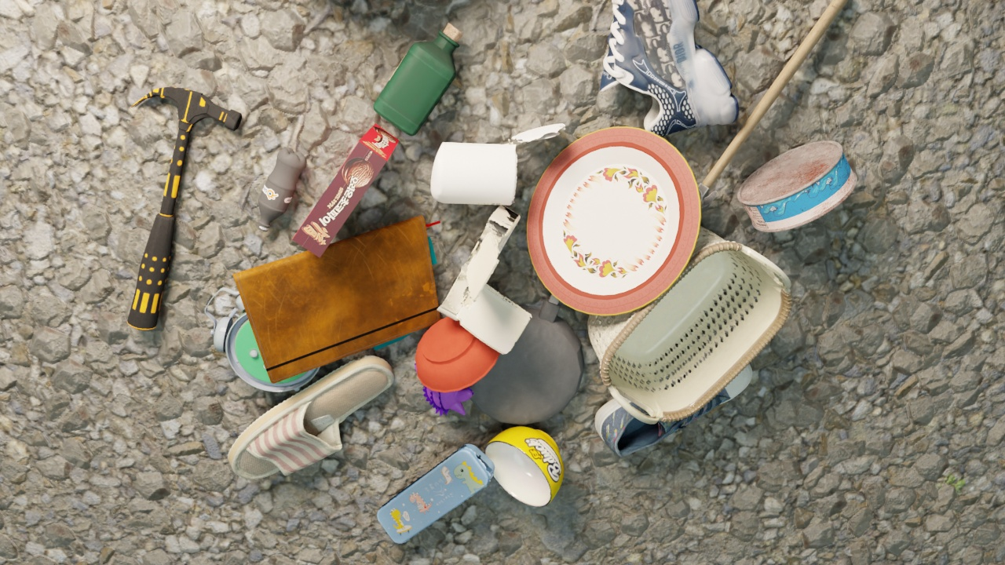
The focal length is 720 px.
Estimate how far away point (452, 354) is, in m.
0.92
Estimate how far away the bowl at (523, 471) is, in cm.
102.1
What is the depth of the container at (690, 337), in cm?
91.5
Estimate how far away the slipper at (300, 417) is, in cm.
98.7
